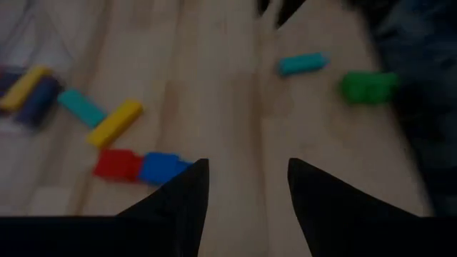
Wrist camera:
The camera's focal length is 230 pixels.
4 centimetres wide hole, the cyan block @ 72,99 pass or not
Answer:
Yes
